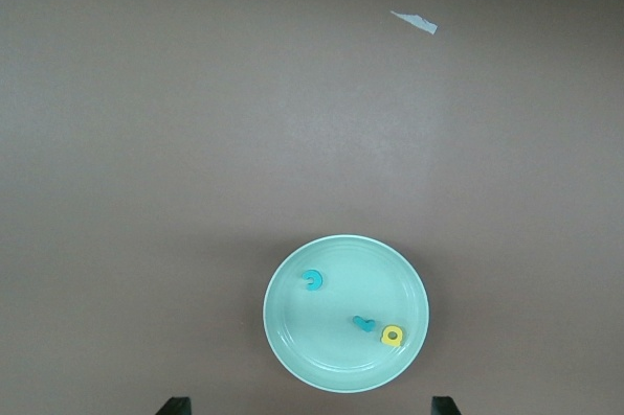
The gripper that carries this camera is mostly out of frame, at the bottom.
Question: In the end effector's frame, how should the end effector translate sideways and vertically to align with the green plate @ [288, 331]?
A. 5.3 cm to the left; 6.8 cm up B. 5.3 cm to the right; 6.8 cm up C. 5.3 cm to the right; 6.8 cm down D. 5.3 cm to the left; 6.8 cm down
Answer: D

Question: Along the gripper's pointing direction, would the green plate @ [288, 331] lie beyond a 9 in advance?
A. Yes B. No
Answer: A

